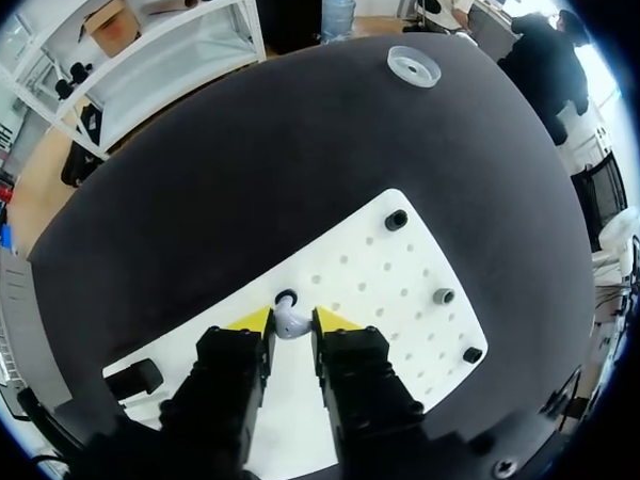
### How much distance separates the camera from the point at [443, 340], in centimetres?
About 13.0 centimetres

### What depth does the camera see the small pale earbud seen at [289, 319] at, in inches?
About 3.7 inches

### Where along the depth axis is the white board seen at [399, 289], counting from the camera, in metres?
About 0.135 metres

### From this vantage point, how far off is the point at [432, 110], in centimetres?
About 16.9 centimetres

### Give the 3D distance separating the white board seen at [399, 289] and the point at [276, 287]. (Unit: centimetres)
About 7.6 centimetres

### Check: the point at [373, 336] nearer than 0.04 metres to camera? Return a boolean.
False

